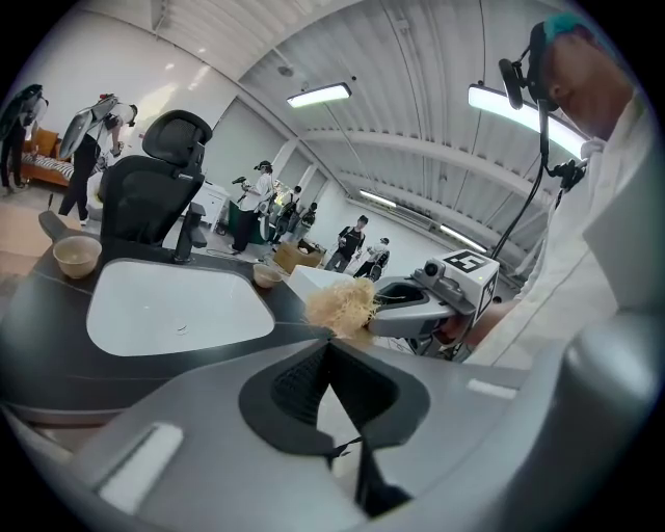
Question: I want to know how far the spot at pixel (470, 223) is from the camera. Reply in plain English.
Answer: The spot at pixel (470, 223) has a depth from the camera of 257.5 cm.

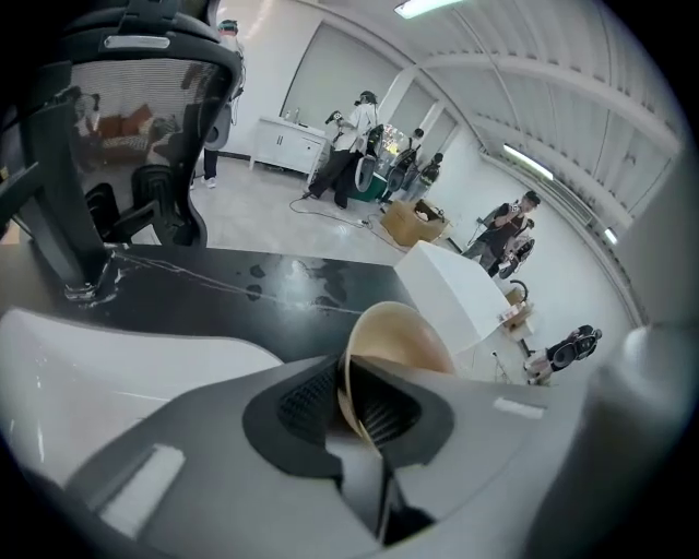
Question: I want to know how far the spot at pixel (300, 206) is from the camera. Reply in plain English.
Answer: The spot at pixel (300, 206) has a depth from the camera of 188.0 cm.

